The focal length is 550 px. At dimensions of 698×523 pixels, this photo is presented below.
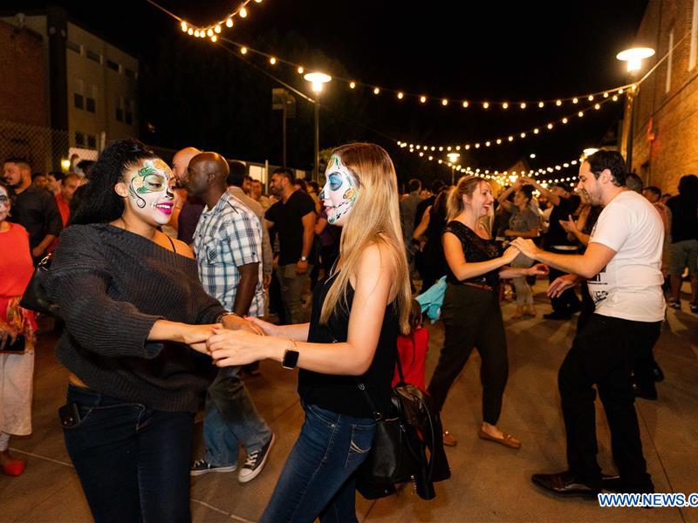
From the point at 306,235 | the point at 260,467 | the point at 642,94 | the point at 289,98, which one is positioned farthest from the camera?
the point at 642,94

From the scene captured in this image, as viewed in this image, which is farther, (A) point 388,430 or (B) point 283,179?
(B) point 283,179

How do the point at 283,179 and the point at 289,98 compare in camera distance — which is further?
the point at 289,98

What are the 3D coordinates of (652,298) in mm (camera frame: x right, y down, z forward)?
(1799, 220, 3286)

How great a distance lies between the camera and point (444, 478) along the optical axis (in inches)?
91.7

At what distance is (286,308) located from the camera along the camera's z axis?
6.93 m

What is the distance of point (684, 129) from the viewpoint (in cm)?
1451

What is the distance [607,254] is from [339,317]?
1947mm

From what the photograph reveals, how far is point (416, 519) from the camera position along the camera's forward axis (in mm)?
3243

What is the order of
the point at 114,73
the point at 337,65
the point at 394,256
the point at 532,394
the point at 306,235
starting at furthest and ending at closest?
the point at 114,73
the point at 337,65
the point at 306,235
the point at 532,394
the point at 394,256

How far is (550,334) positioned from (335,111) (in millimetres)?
25504

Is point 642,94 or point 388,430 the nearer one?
point 388,430

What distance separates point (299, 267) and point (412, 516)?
3.73m

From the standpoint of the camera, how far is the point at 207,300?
2.34 meters

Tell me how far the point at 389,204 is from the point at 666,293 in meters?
10.8

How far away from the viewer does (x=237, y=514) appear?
10.7 ft

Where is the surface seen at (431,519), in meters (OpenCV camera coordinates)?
(0.49, 1.52, 3.26)

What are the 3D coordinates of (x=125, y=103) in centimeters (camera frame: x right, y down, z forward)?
(-1548, -1096, 3789)

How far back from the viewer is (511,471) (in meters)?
3.83

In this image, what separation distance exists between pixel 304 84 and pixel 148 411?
30.8 metres

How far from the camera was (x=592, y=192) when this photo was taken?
3.44m

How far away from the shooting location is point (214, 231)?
3.67m

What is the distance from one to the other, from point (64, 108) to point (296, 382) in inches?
1189
